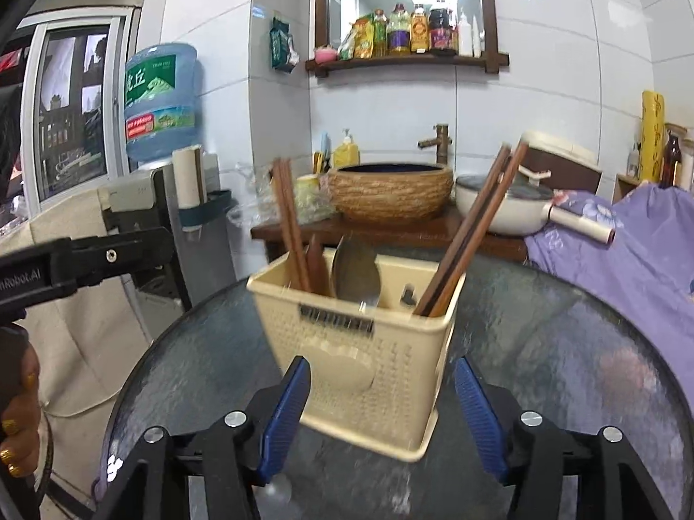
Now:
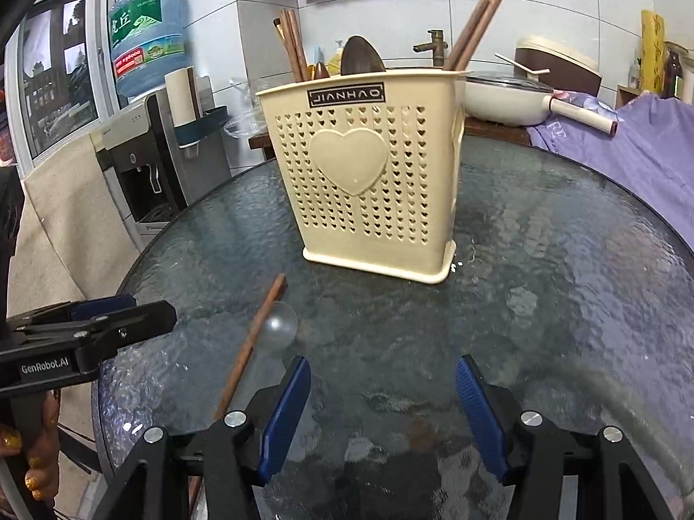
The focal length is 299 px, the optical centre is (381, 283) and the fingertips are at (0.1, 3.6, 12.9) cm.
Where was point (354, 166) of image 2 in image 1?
[342, 377]
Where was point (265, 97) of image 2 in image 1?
[259, 297]
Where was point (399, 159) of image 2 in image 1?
[385, 378]
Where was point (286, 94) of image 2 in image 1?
[279, 303]
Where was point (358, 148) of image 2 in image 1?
[346, 365]
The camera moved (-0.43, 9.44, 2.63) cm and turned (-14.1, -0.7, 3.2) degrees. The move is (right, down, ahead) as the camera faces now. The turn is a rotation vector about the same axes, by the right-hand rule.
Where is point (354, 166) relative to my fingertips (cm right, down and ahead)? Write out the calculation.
Same point in image 1: (342, 377)
Lens distortion: too large to triangulate
Depth ≈ 18.9 cm
Right of the camera ≈ -1.8 cm
Down from the camera ≈ -7.9 cm
From the fingertips = (right, down, depth) − fingertips = (-1.8, -7.9, 18.9) − (0.1, 3.6, 12.9) = (-1.9, -11.5, 6.0) cm
Would closing now pinch that exact spot? no
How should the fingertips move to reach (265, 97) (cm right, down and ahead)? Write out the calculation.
Same point in image 1: (259, 297)
Lens distortion: too large to triangulate
Depth ≈ 17.1 cm
Right of the camera ≈ -8.3 cm
Down from the camera ≈ -13.3 cm
From the fingertips = (right, down, depth) − fingertips = (-8.3, -13.3, 17.1) − (0.1, 3.6, 12.9) = (-8.4, -16.9, 4.2) cm
Would closing now pinch that exact spot? no
